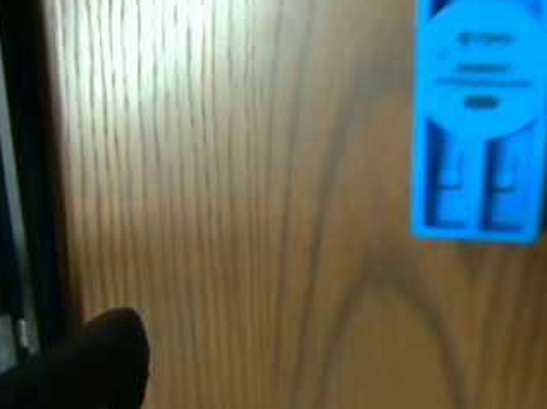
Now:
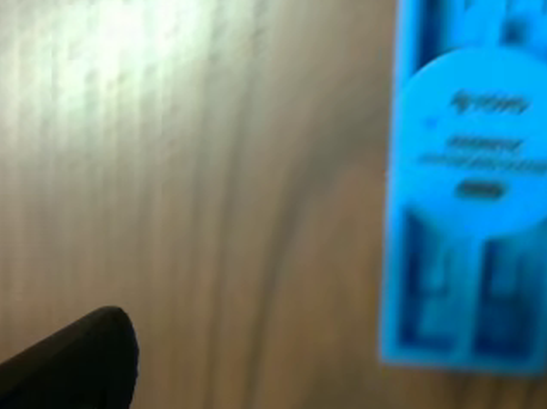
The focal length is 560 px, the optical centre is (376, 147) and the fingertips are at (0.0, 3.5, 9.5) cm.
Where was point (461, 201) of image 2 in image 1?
[467, 111]
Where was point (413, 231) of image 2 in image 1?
[434, 134]
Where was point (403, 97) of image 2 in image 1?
[423, 36]
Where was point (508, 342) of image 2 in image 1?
[507, 219]
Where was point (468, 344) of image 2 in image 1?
[477, 221]
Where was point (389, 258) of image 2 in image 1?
[416, 156]
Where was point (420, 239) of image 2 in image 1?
[439, 141]
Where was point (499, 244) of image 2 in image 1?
[497, 143]
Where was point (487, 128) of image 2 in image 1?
[485, 56]
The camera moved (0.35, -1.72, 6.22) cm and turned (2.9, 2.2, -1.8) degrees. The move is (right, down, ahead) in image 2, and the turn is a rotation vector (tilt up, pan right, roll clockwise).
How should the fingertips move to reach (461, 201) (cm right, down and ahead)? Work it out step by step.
Match in image 1: (467, 111)
Lens distortion: small
Without the rotation = (467, 111) rotated by (-2.9, -2.2, 1.8) degrees = (446, 142)
Parallax in y = 142 - 201 = -59 px
Pixels from centre = 142 - 147 = -5 px
Depth = (focal length × move down - pixels from centre × move ahead) / parallax = (560 × (-1.72) - (-5) × 6.22) / (-59) = (-963.2 - (-31.1)) / (-59) = -932.1 / (-59) = 15.8 cm
Right of the camera = (x - centre x) × depth / focal length = (461 - 376) × 15.8 / 560 = 2.4 cm
Down from the camera = (y - centre y) × depth / focal length = (201 - 147) × 15.8 / 560 = 1.5 cm
Offset = (right, down, depth) - fingertips = (2.4, 1.5, 15.8) - (0.0, 3.5, 9.5) = (2.4, -2.0, 6.3) cm
Between the fingers? no
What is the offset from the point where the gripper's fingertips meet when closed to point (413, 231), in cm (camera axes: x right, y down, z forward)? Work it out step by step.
Match in image 1: (434, 134)
Lens distortion: small
Without the rotation = (434, 134) rotated by (-2.9, -2.2, 1.8) degrees = (412, 164)
Parallax in y = 164 - 231 = -67 px
Pixels from centre = 164 - 147 = 17 px
Depth = (focal length × move down - pixels from centre × move ahead) / parallax = (560 × (-1.72) - 17 × 6.22) / (-67) = (-963.2 - 105.74) / (-67) = -1068.94 / (-67) = 16.0 cm
Right of the camera = (x - centre x) × depth / focal length = (413 - 376) × 16.0 / 560 = 1.1 cm
Down from the camera = (y - centre y) × depth / focal length = (231 - 147) × 16.0 / 560 = 2.4 cm
Offset = (right, down, depth) - fingertips = (1.1, 2.4, 16.0) - (0.0, 3.5, 9.5) = (1.1, -1.1, 6.5) cm
Between the fingers? no
